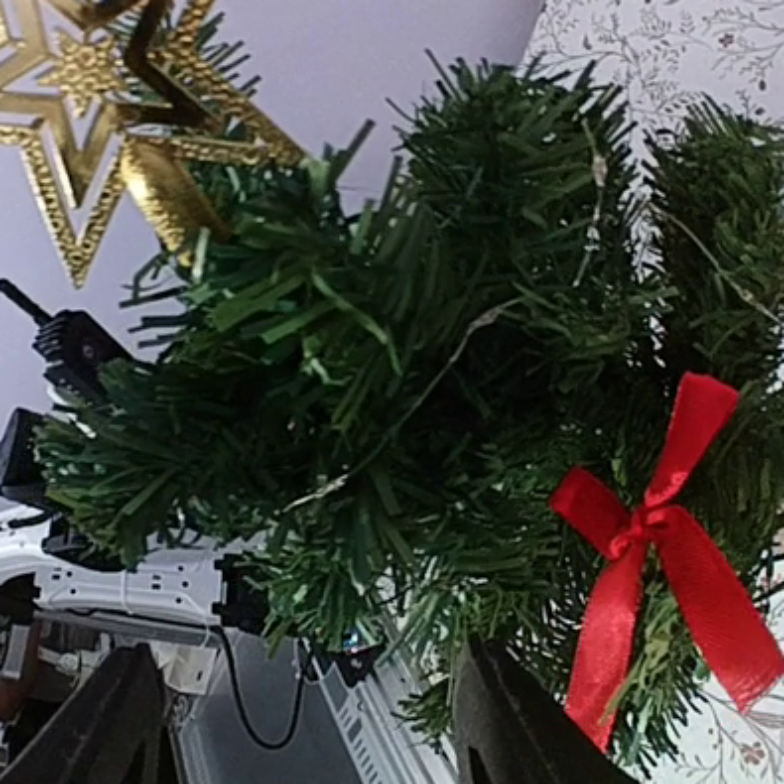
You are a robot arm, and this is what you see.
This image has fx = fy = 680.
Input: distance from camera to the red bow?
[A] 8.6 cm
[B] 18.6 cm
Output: A
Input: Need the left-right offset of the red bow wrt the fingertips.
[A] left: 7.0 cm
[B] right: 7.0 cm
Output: B
